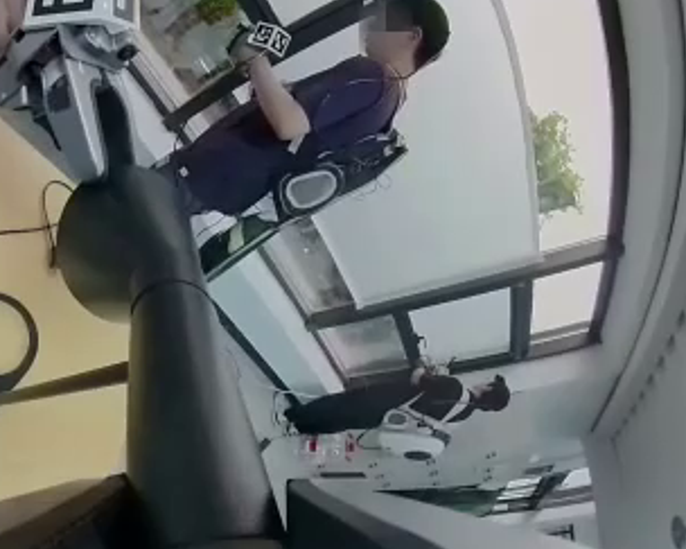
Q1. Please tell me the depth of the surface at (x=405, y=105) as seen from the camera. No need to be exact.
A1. The camera is 1.6 m from the surface at (x=405, y=105).

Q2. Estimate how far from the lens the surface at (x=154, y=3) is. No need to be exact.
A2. The depth is 1.3 m.

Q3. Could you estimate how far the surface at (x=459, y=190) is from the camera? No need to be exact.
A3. Roughly 2.0 m.

